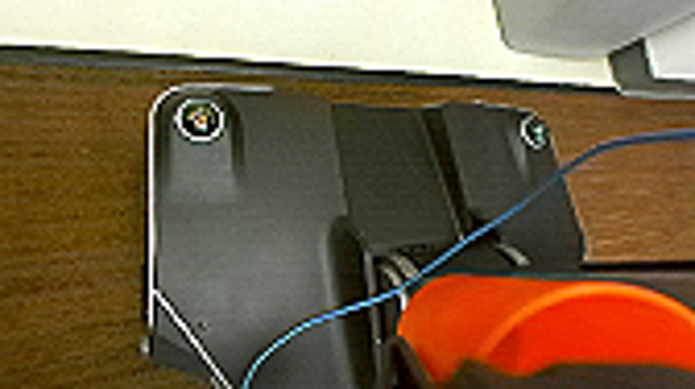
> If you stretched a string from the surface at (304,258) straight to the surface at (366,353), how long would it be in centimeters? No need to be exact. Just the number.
13
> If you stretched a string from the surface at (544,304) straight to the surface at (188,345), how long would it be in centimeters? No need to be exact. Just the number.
37
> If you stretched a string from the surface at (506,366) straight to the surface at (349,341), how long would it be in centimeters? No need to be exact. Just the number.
29
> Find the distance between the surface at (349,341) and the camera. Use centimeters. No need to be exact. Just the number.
42
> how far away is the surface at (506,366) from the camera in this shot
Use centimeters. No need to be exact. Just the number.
15
